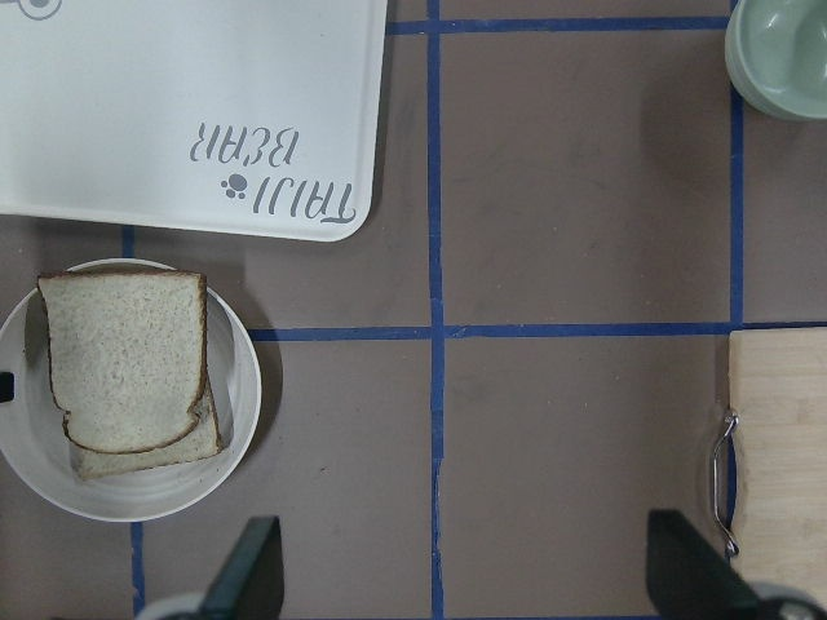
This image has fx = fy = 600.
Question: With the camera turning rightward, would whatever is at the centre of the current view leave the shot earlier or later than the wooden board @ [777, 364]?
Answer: Earlier.

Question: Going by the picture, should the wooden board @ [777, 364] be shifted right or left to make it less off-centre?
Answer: Left.

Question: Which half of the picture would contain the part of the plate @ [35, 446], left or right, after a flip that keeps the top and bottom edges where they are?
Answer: Right.

